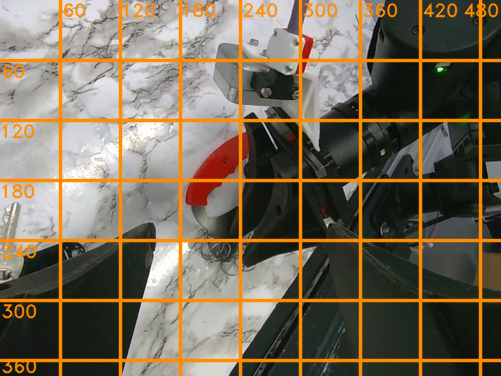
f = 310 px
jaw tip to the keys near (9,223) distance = 16.5cm
